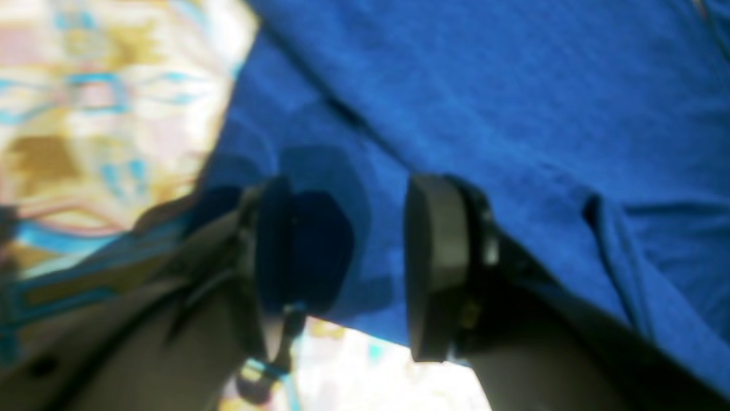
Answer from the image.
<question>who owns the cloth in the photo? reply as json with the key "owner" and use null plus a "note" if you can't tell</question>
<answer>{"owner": null, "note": "can't tell who owns it from the photo"}</answer>
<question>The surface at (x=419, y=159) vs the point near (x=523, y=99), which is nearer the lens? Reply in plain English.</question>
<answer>Of the surface at (x=419, y=159) and the point near (x=523, y=99), the lower depth value goes to the surface at (x=419, y=159).</answer>
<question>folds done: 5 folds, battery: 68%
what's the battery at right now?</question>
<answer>68%</answer>
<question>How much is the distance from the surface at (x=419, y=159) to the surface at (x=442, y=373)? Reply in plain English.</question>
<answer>A straight line from the surface at (x=419, y=159) to the surface at (x=442, y=373) would be 89 millimetres long.</answer>
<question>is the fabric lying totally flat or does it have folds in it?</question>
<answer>it has folds</answer>
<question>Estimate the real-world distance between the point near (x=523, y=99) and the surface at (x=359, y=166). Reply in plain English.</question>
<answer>As the crow flies, the point near (x=523, y=99) to the surface at (x=359, y=166) is 114 millimetres.</answer>
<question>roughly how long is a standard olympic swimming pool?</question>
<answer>50 meters</answer>
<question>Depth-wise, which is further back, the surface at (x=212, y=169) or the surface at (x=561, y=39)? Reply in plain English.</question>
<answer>Depth comparison of the surface at (x=212, y=169) and the surface at (x=561, y=39): the farther is the surface at (x=561, y=39).</answer>
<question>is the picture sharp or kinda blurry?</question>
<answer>kinda blurry</answer>
